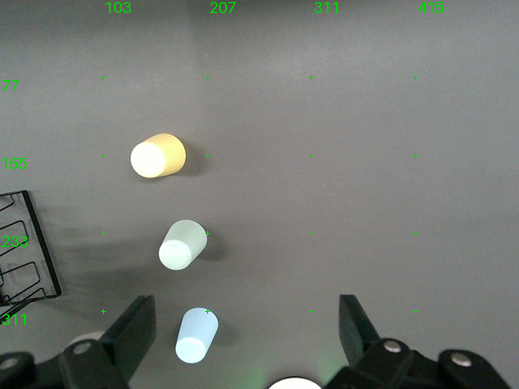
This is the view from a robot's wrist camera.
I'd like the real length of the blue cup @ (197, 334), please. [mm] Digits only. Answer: 107
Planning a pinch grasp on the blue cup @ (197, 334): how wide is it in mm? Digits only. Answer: 68
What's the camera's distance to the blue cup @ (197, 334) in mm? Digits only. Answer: 587
